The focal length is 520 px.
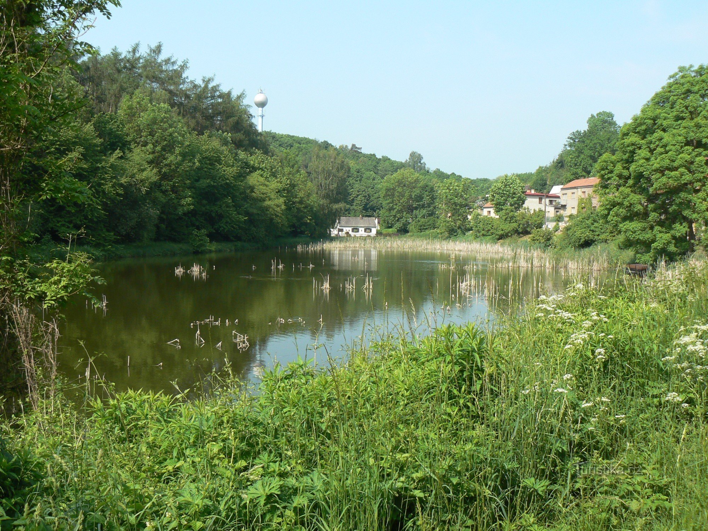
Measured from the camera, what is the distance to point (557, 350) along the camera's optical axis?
17.6 ft

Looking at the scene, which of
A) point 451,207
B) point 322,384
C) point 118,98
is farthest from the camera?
point 451,207

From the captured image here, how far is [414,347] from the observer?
6.34 meters

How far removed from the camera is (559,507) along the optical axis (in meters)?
3.36

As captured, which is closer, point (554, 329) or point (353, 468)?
point (353, 468)

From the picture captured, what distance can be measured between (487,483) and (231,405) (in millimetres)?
2468

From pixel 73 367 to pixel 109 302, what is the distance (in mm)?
7660

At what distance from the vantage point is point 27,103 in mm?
6918

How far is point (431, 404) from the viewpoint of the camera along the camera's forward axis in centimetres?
415

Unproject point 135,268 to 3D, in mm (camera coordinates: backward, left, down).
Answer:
(-27875, 11778, 143)

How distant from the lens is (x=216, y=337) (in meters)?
13.4

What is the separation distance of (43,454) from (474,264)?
3159cm

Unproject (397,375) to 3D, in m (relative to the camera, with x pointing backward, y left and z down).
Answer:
(-5.41, -0.45, 1.15)

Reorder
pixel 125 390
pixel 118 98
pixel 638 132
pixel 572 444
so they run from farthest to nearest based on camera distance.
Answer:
pixel 118 98 > pixel 638 132 > pixel 125 390 > pixel 572 444

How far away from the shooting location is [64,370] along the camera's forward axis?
10.0 m

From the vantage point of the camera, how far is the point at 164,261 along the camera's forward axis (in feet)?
108

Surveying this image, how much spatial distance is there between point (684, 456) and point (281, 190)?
191 ft

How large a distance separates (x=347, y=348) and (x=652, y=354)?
3332mm

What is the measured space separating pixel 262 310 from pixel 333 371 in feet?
45.9

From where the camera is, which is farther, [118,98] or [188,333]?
[118,98]

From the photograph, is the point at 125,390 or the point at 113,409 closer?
the point at 113,409

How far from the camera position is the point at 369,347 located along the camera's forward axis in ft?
26.6

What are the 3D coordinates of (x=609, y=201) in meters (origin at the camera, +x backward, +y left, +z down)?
(-28.23, -13.92, -3.51)
